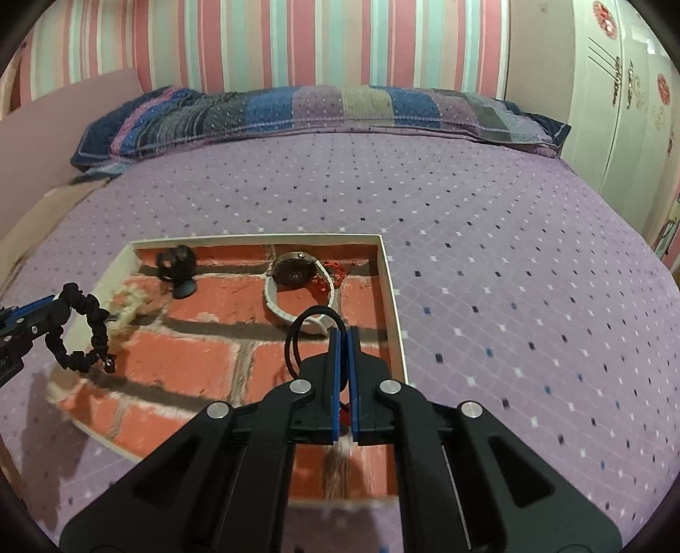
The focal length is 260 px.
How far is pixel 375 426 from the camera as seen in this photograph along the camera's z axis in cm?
6.4

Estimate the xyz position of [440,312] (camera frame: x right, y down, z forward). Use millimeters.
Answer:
(98, 40, 240)

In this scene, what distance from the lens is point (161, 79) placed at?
102.4 cm

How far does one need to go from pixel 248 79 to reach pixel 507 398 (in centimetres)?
166.0

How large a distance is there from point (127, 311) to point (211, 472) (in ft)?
0.77

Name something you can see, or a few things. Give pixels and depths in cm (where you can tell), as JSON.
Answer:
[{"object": "white-strap watch", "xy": [298, 289], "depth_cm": 26.0}, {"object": "black scrunchie", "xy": [87, 336]}]

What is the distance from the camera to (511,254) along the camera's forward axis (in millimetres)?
304

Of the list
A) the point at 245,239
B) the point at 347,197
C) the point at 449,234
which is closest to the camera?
the point at 245,239

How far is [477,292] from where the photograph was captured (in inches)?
10.14

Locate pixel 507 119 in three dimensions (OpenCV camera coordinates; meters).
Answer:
(0.708, -0.634, 0.802)

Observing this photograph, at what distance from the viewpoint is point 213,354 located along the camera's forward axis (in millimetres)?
203

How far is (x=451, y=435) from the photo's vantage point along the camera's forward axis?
0.205 feet

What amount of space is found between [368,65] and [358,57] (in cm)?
7.3

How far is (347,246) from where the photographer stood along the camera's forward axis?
0.28 metres

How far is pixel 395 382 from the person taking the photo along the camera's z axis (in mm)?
78

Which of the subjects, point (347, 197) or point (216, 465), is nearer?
point (216, 465)

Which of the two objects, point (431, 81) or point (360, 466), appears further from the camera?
point (431, 81)

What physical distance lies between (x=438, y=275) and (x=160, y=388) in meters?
0.30
